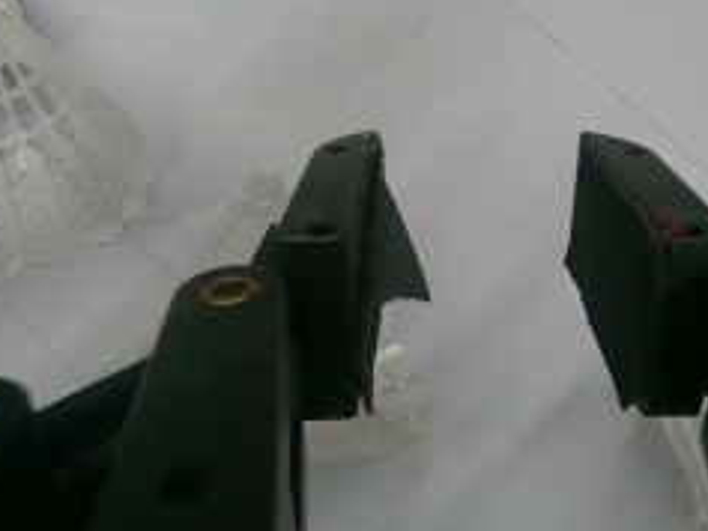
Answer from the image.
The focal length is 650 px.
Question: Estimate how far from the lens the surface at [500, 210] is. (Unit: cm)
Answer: 16.8 cm.

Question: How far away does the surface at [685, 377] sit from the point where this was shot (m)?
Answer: 0.081 m.

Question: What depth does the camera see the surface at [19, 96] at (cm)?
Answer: 17.6 cm.

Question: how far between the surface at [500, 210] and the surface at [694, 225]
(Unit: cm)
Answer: 9.2 cm.

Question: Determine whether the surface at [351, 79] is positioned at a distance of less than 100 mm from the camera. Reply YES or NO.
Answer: NO.

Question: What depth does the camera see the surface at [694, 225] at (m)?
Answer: 0.077 m.

